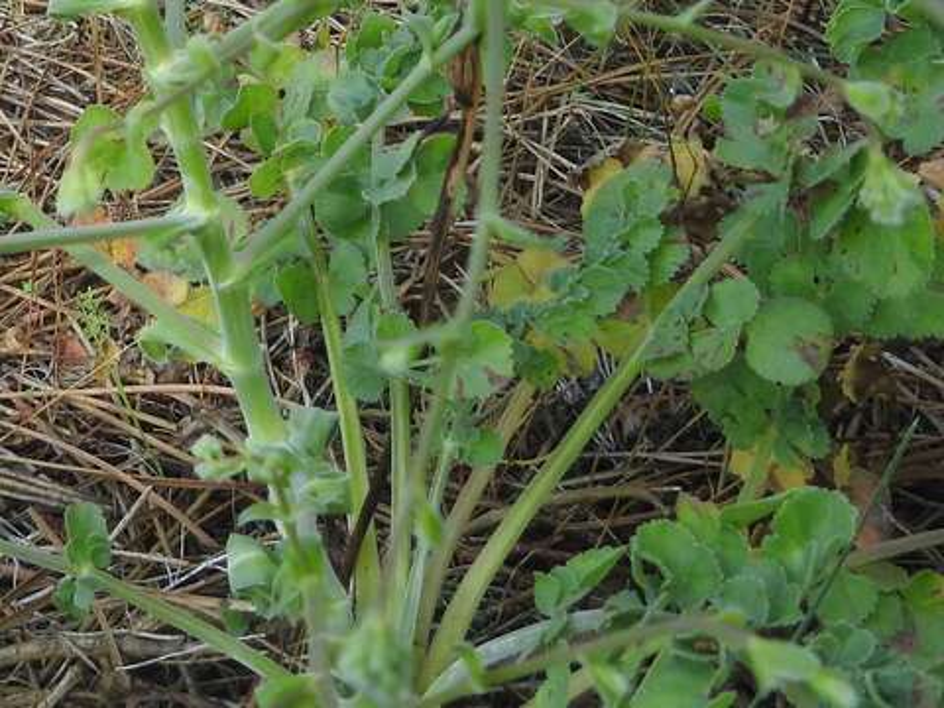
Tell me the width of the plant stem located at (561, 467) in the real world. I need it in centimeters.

1.0 centimetres

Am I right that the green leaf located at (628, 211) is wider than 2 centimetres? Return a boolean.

true

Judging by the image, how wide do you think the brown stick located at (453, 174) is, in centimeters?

0.8 centimetres

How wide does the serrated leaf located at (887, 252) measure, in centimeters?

4.3 centimetres

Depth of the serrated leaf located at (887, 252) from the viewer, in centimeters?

99.5 centimetres

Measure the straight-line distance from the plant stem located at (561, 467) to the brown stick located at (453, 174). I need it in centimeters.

15.1 centimetres

